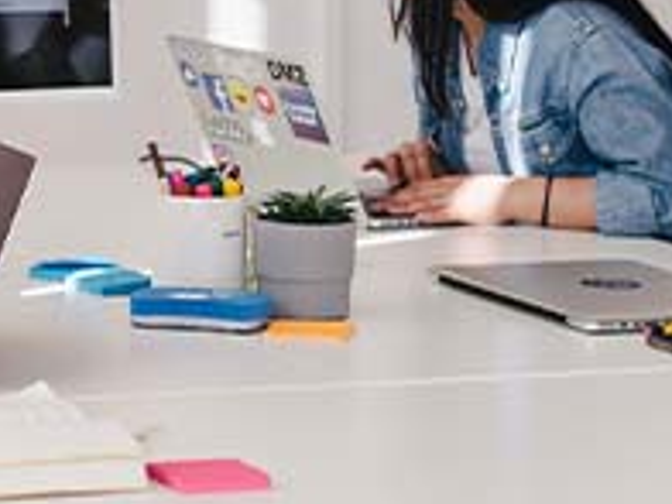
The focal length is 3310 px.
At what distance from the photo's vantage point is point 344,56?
550 cm

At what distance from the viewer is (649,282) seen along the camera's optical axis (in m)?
3.01

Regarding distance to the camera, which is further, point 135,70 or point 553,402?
point 135,70

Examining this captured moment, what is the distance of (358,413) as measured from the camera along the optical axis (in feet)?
7.70

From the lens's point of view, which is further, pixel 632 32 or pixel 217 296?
pixel 632 32

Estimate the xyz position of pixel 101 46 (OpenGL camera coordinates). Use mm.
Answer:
(-266, 233, -3746)

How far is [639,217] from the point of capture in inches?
139

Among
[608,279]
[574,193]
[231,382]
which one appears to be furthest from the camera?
[574,193]

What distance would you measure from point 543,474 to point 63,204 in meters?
1.71

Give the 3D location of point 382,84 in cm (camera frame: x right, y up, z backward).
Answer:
(8, 28, -554)

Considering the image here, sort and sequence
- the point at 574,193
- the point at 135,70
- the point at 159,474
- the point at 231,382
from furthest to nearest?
the point at 135,70 > the point at 574,193 > the point at 231,382 > the point at 159,474

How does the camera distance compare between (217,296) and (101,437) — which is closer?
(101,437)

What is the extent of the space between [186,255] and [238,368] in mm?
367

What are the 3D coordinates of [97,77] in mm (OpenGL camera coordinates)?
(-270, 198, -3749)

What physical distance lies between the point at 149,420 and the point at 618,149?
1.43 metres

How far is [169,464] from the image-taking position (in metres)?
2.12

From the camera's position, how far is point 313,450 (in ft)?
7.19

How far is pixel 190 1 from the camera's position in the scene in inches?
213

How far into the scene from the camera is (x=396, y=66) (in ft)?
18.2

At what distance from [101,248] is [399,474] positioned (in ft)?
4.07

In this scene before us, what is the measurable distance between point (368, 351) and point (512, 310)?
11.2 inches

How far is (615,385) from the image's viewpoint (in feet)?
8.15

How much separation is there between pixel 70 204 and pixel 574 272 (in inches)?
34.1
